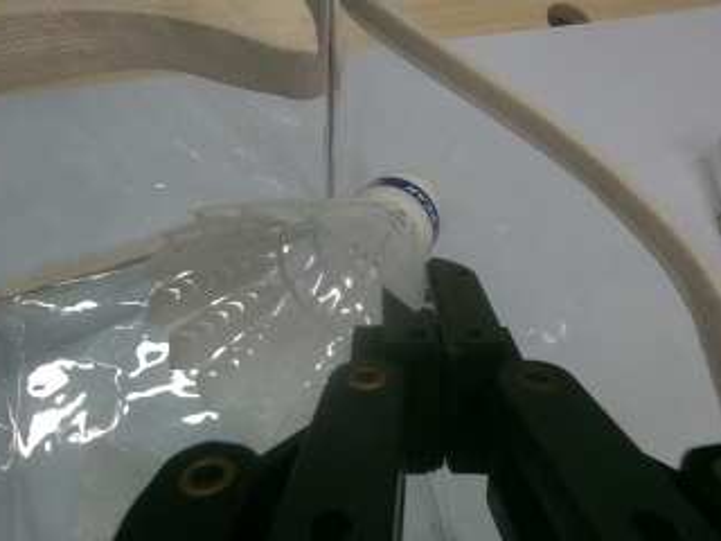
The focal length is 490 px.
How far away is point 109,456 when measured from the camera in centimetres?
26.5

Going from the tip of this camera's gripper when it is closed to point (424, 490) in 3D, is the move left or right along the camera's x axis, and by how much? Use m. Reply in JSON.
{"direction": "right", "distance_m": 0.025}

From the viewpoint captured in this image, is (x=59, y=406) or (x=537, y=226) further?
(x=537, y=226)

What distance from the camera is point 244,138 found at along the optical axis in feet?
1.100

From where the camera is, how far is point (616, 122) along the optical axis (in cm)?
41.2

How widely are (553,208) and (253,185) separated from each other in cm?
22.4

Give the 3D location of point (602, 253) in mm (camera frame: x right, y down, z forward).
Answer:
(186, -13, 368)

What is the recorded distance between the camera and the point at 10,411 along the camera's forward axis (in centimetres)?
26.3

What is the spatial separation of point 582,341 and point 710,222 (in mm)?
176

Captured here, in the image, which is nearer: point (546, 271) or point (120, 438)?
point (120, 438)

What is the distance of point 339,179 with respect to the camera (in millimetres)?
343

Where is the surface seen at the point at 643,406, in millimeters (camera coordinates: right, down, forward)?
(200, 96, 336)

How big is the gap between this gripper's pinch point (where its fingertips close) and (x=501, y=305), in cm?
24.1

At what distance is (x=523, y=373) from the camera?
0.240ft

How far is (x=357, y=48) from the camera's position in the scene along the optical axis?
0.377 metres

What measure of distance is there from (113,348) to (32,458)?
0.217ft

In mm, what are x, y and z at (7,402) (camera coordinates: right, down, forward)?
(-187, 70, 264)

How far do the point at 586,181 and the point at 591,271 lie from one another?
10.22 inches

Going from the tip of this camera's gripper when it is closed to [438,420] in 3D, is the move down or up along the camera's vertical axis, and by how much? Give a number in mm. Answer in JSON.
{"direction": "down", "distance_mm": 18}

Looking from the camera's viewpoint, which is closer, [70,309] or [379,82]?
[70,309]

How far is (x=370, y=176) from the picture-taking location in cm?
34.7

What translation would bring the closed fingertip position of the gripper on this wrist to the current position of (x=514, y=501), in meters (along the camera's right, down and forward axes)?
(0.008, 0.025, -0.046)

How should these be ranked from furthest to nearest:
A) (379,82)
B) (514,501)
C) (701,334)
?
(379,82)
(701,334)
(514,501)

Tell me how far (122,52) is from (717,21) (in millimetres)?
573

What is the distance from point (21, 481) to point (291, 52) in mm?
253

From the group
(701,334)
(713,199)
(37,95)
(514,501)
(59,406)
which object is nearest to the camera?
(514,501)

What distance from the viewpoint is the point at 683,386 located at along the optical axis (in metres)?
0.348
